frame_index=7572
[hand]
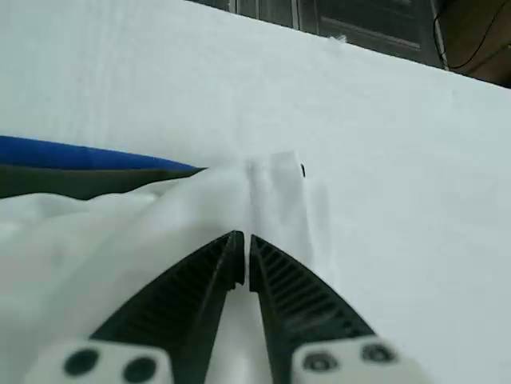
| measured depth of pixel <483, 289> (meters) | 0.258 |
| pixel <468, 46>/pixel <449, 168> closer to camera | pixel <449, 168> |
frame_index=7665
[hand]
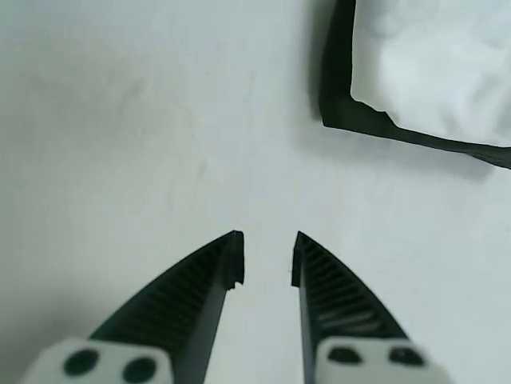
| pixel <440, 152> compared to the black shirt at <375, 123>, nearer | black shirt at <375, 123> |
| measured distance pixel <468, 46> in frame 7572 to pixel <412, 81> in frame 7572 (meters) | 1.478 |
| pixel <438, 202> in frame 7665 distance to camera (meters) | 0.288 |
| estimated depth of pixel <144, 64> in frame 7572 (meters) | 0.222 |
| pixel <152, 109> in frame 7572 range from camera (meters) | 0.214 |
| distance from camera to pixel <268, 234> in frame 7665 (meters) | 0.273 |
